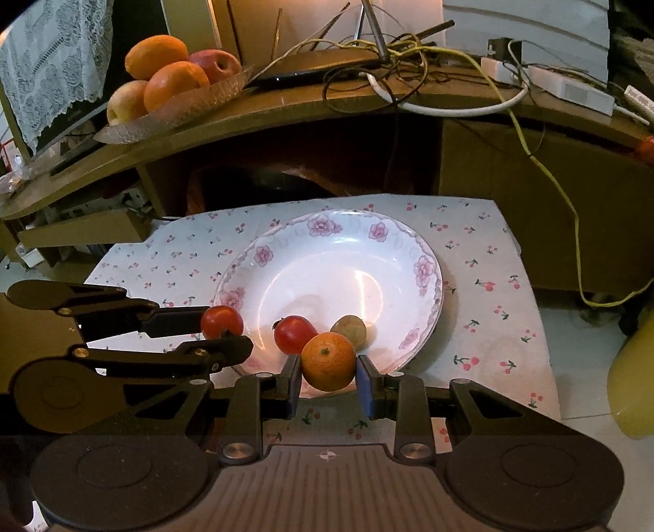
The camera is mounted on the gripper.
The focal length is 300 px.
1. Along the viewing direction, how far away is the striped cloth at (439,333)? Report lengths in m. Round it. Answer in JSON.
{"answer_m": null}
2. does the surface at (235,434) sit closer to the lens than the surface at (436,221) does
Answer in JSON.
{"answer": true}
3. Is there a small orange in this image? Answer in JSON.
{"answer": true}
